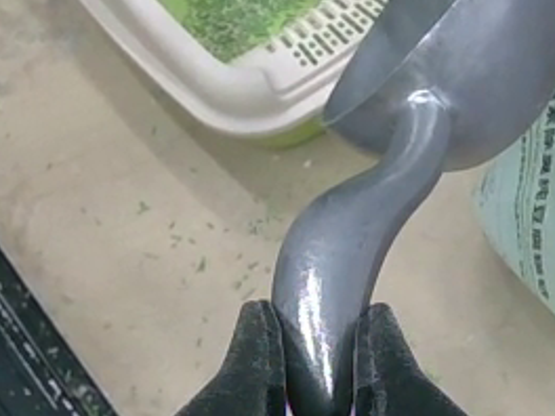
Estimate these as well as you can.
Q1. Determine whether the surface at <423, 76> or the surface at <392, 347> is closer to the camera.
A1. the surface at <392, 347>

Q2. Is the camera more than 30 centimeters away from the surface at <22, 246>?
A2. yep

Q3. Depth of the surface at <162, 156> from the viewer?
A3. 68.8 centimeters

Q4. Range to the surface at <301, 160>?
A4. 65.7 centimeters

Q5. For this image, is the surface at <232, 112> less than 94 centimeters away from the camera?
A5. yep

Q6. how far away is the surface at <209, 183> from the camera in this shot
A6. 66.9 centimeters

